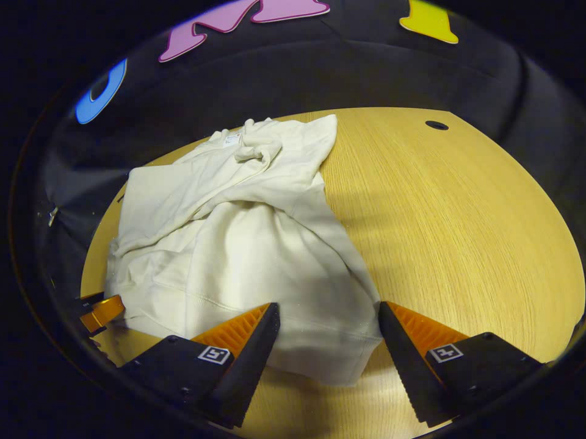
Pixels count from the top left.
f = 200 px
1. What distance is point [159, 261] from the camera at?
17.5cm.
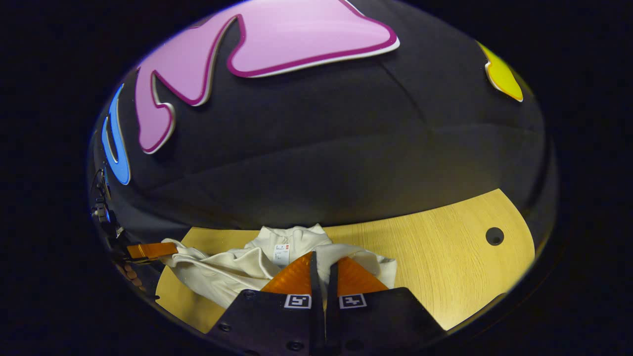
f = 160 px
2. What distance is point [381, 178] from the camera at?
23.4cm.
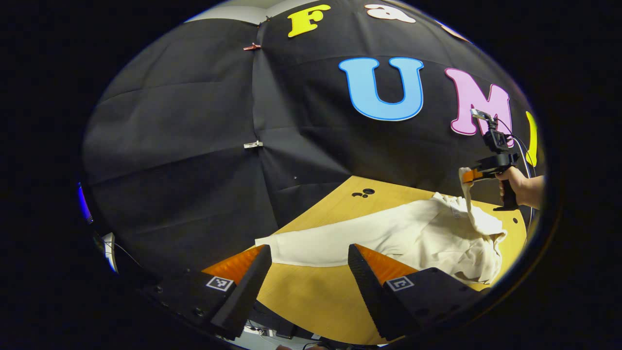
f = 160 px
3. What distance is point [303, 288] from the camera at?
27.5cm.
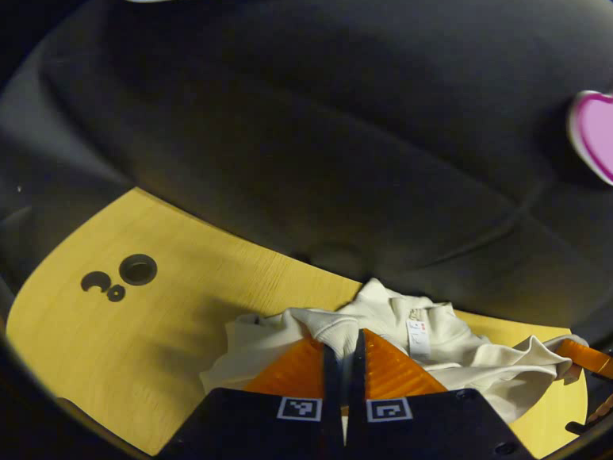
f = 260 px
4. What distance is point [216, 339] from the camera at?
27.7cm.
